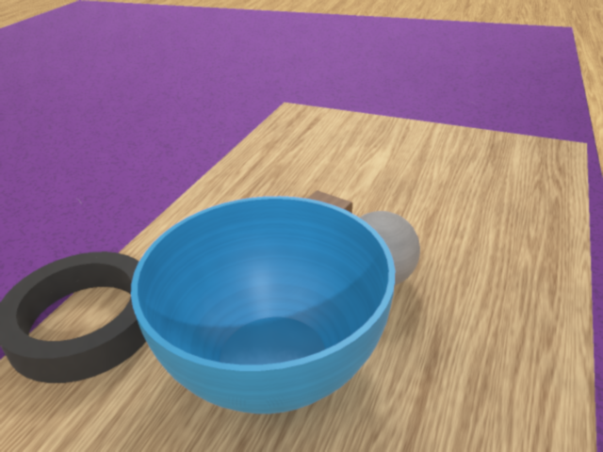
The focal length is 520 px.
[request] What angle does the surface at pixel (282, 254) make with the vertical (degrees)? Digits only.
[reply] 24
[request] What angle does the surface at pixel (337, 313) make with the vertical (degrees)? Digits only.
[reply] 40
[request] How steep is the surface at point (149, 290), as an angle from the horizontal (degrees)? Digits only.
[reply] 83
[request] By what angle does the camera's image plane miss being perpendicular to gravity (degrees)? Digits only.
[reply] 54
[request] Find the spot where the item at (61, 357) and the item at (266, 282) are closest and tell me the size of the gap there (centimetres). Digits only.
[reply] 3
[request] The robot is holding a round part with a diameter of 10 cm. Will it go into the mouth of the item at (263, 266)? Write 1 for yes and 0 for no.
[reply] 1
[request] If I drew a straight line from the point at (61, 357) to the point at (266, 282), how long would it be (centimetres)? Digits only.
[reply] 14
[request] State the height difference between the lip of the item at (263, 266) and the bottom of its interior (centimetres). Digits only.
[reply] 8
